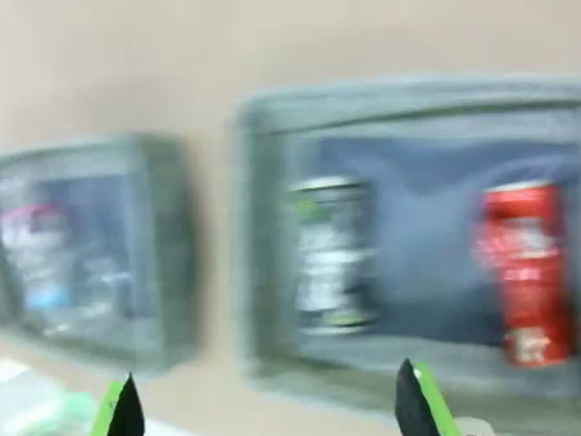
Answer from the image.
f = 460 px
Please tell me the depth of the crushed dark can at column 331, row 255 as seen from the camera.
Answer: The crushed dark can at column 331, row 255 sits about 37.6 cm away.
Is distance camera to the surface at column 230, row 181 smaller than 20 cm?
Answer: no
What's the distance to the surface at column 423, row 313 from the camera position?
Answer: Close to 35.1 cm.
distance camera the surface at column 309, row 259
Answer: It's 38.4 cm away.
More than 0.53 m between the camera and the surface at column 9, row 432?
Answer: yes
